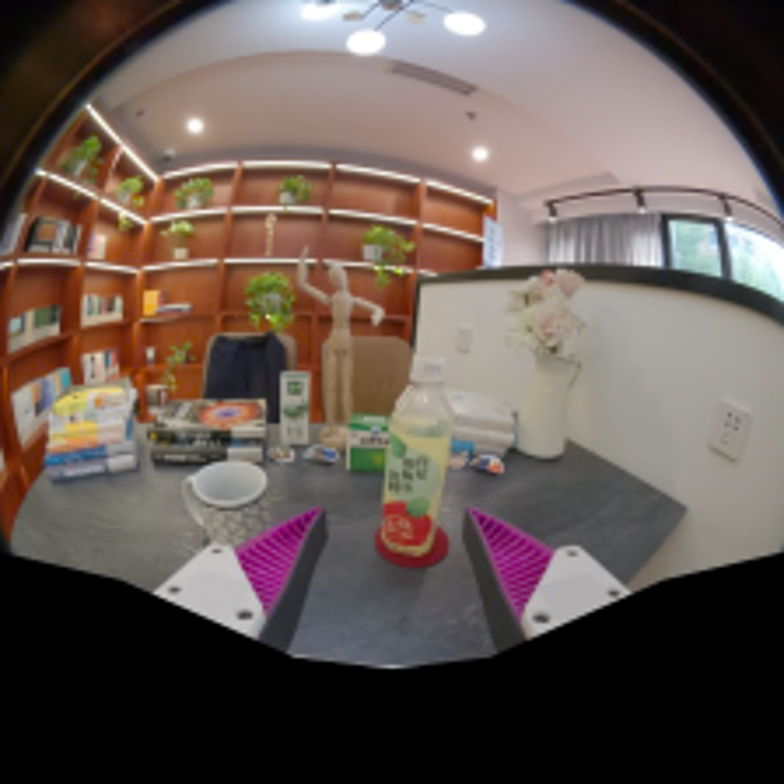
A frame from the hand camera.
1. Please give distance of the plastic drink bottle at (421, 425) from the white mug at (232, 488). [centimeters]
19.7
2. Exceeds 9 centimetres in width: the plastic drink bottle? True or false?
False
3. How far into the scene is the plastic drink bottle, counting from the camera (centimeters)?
25.5
